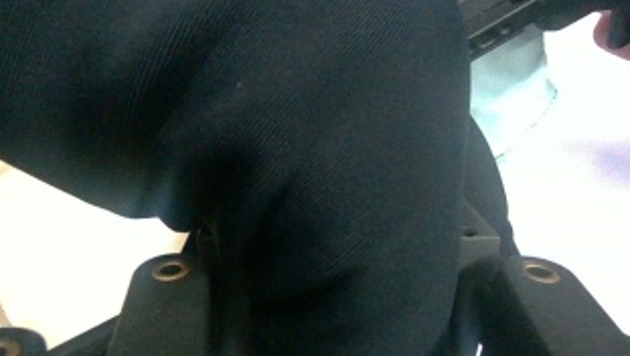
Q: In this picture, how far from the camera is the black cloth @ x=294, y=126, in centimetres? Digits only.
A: 5.9
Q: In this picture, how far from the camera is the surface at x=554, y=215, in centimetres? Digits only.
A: 32.2
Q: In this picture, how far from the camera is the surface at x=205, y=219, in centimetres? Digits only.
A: 7.1
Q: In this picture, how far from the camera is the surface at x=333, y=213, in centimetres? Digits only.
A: 6.3
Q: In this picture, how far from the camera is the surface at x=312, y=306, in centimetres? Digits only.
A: 6.9
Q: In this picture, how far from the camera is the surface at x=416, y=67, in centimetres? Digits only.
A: 6.3
